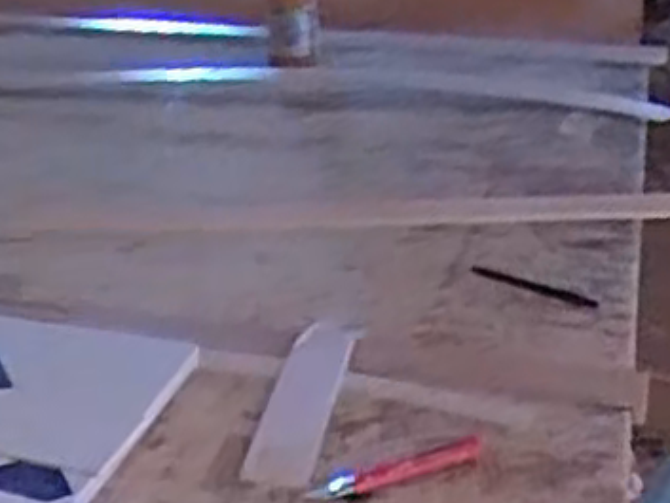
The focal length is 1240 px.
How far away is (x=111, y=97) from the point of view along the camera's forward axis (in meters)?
1.99

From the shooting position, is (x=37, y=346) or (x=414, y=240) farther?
(x=414, y=240)

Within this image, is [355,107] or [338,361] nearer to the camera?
[338,361]

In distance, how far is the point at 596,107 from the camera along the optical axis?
192.2 centimetres

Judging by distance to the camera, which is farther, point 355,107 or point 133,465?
point 355,107

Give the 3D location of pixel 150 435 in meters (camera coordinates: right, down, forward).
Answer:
(-0.163, 0.164, 1.099)

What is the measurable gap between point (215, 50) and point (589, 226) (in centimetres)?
87.1

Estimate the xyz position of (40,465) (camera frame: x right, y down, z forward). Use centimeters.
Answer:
(-24.0, 17.5, 100.4)

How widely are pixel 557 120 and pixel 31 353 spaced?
0.99 m

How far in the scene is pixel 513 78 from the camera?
2013 mm

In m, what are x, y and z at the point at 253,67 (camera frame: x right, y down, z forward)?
(-0.134, -0.304, 2.035)

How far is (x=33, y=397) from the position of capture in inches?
43.40

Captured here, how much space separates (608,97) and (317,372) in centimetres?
96.8

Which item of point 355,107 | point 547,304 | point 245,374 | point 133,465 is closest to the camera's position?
point 133,465

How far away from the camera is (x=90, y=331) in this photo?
123.3 cm

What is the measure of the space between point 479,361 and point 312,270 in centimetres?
25.4

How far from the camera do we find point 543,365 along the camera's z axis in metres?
1.22

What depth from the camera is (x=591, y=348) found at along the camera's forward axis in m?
1.25

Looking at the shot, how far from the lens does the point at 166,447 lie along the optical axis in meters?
1.10

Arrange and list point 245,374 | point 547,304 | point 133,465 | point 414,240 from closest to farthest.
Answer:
point 133,465 → point 245,374 → point 547,304 → point 414,240

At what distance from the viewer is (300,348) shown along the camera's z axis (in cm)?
119.6

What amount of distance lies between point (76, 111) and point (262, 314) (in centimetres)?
82.8

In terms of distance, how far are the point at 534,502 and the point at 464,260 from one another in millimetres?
451
